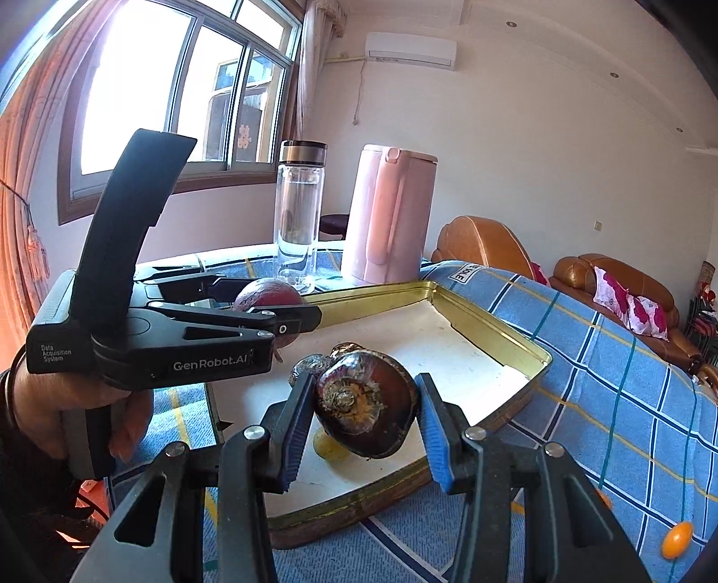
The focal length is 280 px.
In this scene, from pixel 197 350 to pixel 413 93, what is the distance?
8.606 ft

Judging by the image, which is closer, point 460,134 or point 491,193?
point 460,134

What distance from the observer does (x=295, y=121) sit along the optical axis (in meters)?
1.802

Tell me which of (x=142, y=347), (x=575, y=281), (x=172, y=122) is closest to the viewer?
(x=142, y=347)

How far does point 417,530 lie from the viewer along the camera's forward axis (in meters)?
0.124

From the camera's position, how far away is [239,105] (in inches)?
49.21

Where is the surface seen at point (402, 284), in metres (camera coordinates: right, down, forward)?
(0.049, -0.030, 0.334)

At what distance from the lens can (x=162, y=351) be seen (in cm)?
8.2

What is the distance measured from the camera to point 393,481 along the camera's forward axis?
115 millimetres

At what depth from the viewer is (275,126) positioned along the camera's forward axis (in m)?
1.741

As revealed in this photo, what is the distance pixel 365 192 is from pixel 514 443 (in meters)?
0.377

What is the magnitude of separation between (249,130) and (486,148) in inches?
76.98

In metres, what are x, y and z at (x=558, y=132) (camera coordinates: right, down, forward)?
(1.809, -1.626, 1.647)

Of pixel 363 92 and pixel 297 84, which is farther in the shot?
pixel 363 92

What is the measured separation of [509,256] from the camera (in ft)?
3.786

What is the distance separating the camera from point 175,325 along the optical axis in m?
0.098

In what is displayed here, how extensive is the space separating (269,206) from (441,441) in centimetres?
197.3
